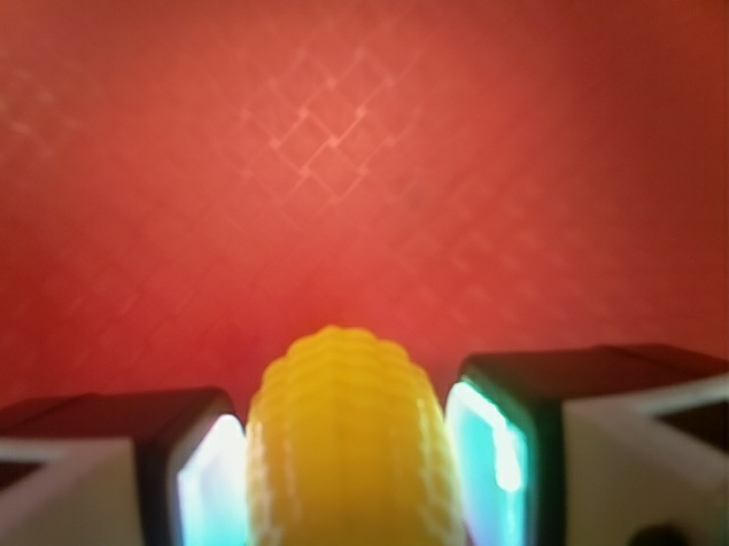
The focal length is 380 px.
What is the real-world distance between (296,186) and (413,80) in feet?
0.12

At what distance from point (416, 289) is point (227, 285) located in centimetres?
4.3

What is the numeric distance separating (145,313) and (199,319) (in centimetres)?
1.2

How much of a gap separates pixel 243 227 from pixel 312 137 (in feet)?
0.08

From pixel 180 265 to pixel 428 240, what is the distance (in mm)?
56

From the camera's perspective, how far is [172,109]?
79 mm

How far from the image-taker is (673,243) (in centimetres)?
9.8

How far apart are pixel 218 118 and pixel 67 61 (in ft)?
0.12

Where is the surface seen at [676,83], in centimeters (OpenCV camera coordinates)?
(8.5, -5.1, 9.6)

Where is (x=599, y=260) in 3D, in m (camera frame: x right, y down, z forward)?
(0.059, -0.003, 0.095)

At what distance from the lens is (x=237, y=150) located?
8.1 cm

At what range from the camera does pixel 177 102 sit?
7.9 centimetres

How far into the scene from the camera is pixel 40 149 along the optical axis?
0.246 ft

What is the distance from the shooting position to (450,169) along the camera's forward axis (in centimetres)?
8.8

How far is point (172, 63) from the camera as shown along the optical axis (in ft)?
0.26

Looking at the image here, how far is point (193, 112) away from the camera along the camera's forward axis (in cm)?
7.9

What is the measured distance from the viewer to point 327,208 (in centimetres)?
8.4

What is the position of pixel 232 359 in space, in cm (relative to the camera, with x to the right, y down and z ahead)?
(-2.9, 1.9, 8.3)
